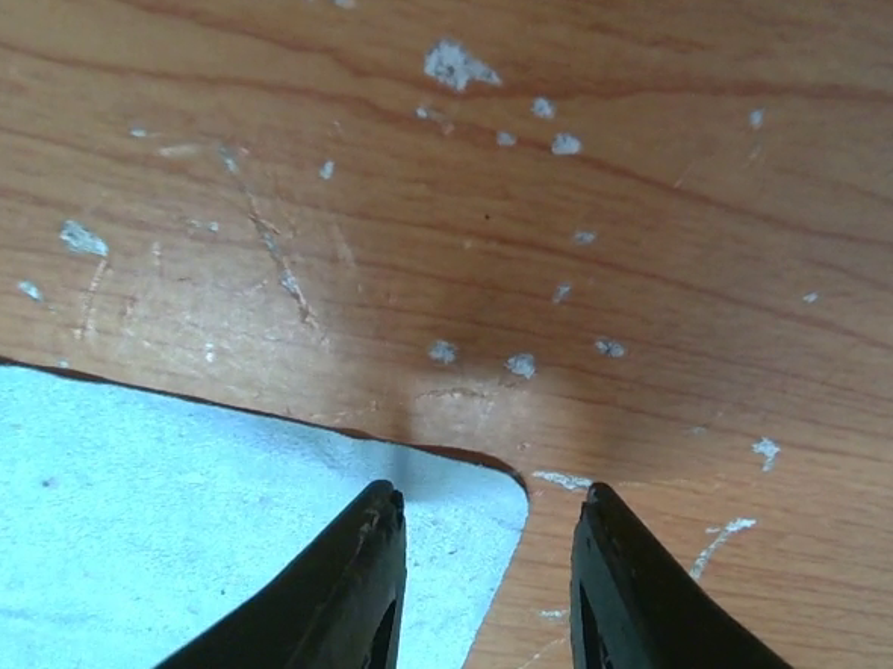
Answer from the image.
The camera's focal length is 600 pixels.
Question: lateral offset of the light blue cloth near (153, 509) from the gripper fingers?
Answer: 6.0 centimetres left

